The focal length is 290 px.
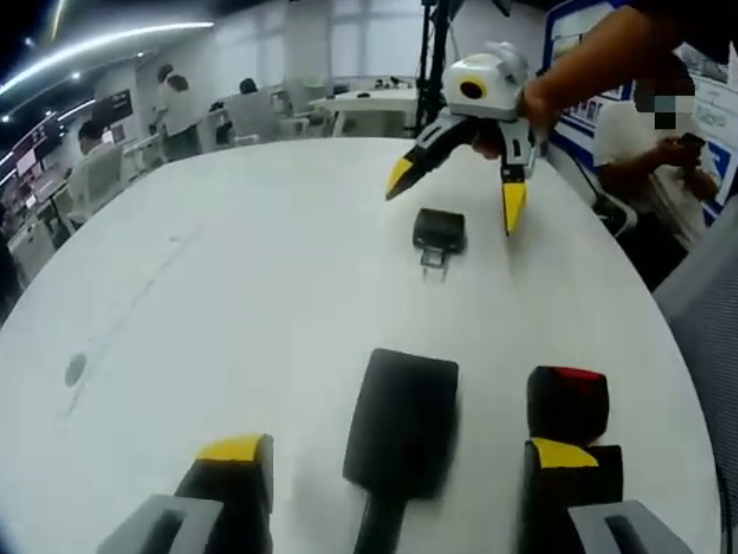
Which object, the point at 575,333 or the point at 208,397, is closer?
the point at 208,397

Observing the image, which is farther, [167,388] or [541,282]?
[541,282]

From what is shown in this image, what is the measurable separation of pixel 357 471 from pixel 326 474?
0.030 m

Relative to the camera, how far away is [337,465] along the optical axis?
135 millimetres

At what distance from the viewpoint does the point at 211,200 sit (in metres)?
0.433

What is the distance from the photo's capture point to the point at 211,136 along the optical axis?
11.051 feet

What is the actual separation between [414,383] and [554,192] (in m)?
0.471

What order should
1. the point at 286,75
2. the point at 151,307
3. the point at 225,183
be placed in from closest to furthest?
the point at 151,307 → the point at 225,183 → the point at 286,75

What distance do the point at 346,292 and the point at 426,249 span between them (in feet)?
0.303

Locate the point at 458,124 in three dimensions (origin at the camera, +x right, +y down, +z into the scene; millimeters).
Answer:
(94, -170, 282)

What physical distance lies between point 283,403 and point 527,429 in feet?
0.499

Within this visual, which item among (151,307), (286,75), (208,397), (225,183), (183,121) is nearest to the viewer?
(208,397)

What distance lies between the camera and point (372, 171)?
0.476 m

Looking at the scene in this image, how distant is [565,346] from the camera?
0.612 feet

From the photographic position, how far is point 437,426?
126 millimetres

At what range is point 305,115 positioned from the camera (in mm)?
2598

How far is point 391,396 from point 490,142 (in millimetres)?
302

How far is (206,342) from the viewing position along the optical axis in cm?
20.5

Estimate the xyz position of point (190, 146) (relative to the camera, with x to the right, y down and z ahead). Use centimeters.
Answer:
(-226.0, -168.1, 295.6)

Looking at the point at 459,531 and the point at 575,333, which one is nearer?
the point at 459,531

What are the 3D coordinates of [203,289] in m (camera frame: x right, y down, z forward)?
(-0.163, 0.009, 0.255)

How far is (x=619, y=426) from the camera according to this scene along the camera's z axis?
0.127 m

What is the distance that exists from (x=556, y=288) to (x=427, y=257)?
130mm
